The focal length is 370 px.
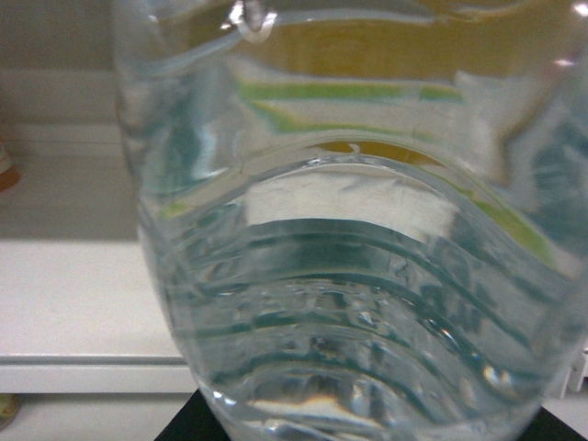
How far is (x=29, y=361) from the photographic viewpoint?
30.3 cm

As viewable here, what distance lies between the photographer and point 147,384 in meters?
0.313

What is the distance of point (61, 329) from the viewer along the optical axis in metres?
0.323

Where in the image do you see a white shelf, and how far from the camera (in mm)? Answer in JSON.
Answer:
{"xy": [73, 295], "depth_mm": 355}

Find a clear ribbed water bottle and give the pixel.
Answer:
(350,304)

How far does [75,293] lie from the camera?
356mm

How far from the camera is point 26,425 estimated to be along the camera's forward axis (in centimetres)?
53.6

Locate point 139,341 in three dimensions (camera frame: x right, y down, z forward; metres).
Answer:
(-0.140, 0.098, 0.317)

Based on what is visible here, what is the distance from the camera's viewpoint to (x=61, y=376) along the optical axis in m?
0.305

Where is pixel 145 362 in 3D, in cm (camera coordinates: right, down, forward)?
(-12.9, 11.3, 30.6)

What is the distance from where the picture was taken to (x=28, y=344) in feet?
1.014

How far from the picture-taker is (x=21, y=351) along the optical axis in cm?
30.4
